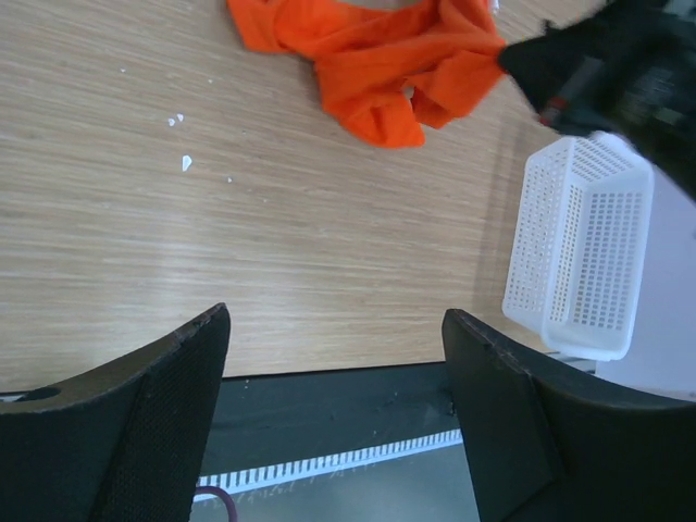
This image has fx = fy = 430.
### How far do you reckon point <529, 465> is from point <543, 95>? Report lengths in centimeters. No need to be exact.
29 cm

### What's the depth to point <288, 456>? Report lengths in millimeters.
505 mm

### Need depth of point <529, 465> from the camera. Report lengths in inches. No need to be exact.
3 in

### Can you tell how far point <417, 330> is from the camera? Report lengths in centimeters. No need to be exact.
61 cm

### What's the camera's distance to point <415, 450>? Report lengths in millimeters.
613 mm

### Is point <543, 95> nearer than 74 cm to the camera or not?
yes

